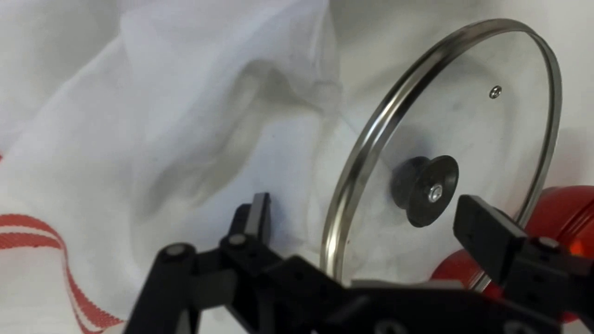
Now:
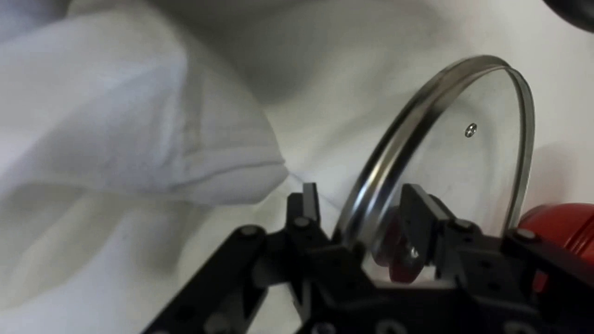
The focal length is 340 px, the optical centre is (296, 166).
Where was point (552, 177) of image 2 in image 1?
[566, 160]
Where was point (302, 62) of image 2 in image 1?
[363, 15]
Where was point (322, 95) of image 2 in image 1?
[374, 47]
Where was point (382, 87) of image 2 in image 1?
[425, 48]
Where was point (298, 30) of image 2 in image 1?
out of view
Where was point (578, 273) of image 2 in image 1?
on the gripper
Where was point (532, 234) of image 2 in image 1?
on the gripper
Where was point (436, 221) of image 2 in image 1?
on the gripper
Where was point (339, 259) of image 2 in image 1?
on the gripper
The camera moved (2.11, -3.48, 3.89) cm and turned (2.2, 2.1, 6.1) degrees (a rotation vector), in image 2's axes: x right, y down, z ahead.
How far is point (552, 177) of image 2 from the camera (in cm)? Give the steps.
Match in image 1: (566, 160)
Lens distortion: small
With the camera's turn undone = (566, 160) rotated by (-2.2, -2.1, -6.1) degrees = (544, 146)
Parallax in y = 146 - 177 = -31 px
Pixels from centre = 146 - 166 = -20 px
Depth = (focal length × move down - pixels from centre × move ahead) / parallax = (340 × (-3.48) - (-20) × 3.89) / (-31) = (-1183.2 - (-77.8)) / (-31) = -1105.4 / (-31) = 35.7 cm
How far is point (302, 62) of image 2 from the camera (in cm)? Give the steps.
Match in image 1: (363, 15)
Lens distortion: small
With the camera's turn undone = (363, 15) rotated by (-2.2, -2.1, -6.1) degrees = (334, 26)
Parallax in y = 26 - 62 = -36 px
Pixels from centre = 26 - 166 = -140 px
Depth = (focal length × move down - pixels from centre × move ahead) / parallax = (340 × (-3.48) - (-140) × 3.89) / (-36) = (-1183.2 - (-544.6)) / (-36) = -638.6 / (-36) = 17.7 cm
